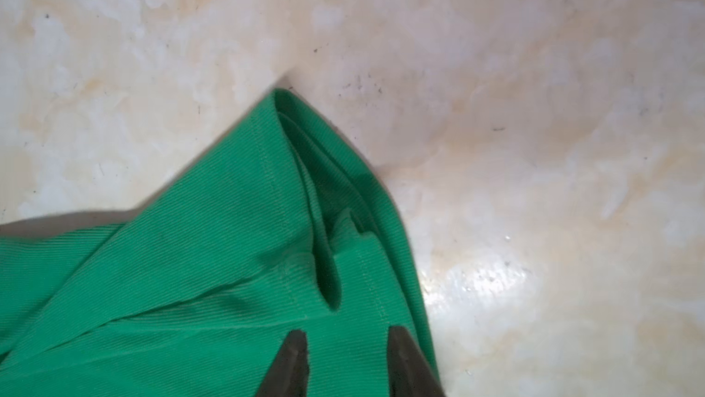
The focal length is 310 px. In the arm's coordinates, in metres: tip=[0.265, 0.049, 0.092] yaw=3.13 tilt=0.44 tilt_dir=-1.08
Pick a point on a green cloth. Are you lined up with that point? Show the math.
Green cloth: at (98, 340)
Going straight down, the gripper lands at: (372, 266)
Gap right in the picture ~ -0.170 m
Gap up in the picture ~ -0.054 m
Picture right, in the arm's axes = (cos(yaw), sin(yaw)) = (cos(3.13), sin(3.13)) = (-1.000, 0.012)
Picture up, in the arm's axes = (-sin(yaw), cos(yaw)) = (-0.012, -1.000)
Move = gap right * picture right + gap up * picture up = -0.170 * (-1.000, 0.012) + (-0.054) * (-0.012, -1.000) = (0.171, 0.052) m
Target = tip + move = (0.265, 0.049) + (0.171, 0.052) = (0.436, 0.101) m
Distance to move = sqrt(0.171**2 + 0.052**2) = 0.179 m
Lined up (within 0.02 m)? 0.179 >= 0.02, so no
